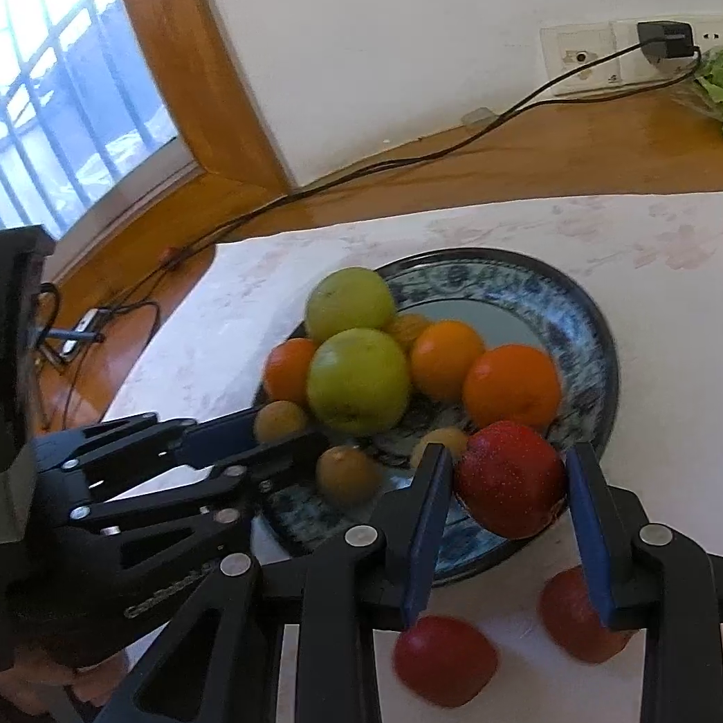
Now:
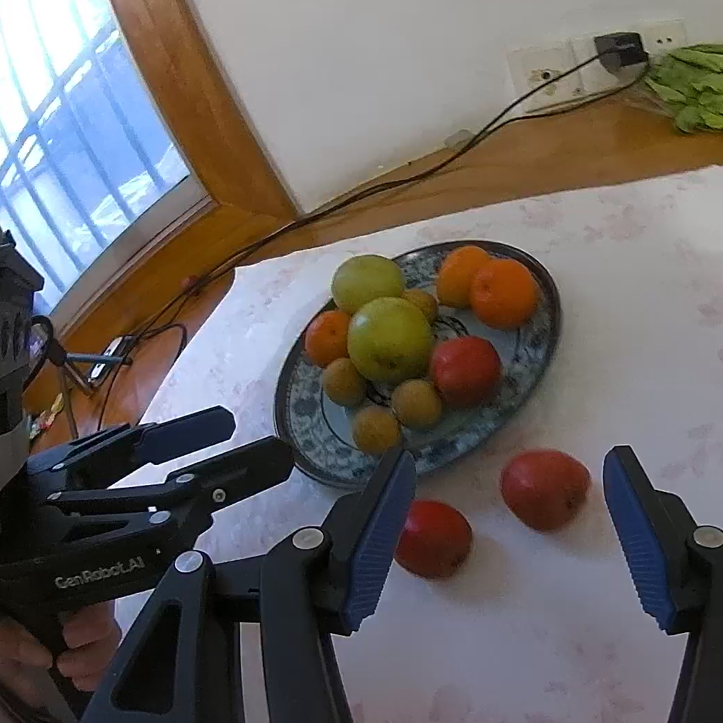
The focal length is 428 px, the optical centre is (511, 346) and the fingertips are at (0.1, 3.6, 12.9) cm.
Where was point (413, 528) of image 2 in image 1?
[420, 647]
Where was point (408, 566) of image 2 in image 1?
[415, 688]
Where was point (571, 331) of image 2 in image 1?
[624, 383]
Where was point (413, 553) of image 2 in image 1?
[421, 674]
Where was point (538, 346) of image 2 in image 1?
[587, 410]
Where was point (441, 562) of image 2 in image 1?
[456, 690]
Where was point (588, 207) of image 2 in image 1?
[636, 220]
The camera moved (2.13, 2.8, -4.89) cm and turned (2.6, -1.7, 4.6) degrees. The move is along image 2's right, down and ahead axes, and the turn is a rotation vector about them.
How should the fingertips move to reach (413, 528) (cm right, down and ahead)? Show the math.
Match in image 1: (420, 647)
Lens distortion: too large to triangulate
Depth ≈ 14.1 cm
Right of the camera ≈ -3.5 cm
Down from the camera ≈ 6.5 cm
From the fingertips = (right, down, depth) - fingertips = (-3.5, 6.5, 14.1) - (0.1, 3.6, 12.9) = (-3.6, 2.9, 1.2) cm
Is that point where the fingertips would close? no
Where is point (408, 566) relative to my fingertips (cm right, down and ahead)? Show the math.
Match in image 1: (415, 688)
Lens distortion: too large to triangulate
Depth ≈ 13.6 cm
Right of the camera ≈ -3.7 cm
Down from the camera ≈ 7.9 cm
From the fingertips = (right, down, depth) - fingertips = (-3.7, 7.9, 13.6) - (0.1, 3.6, 12.9) = (-3.8, 4.3, 0.7) cm
Is that point where the fingertips would close? no
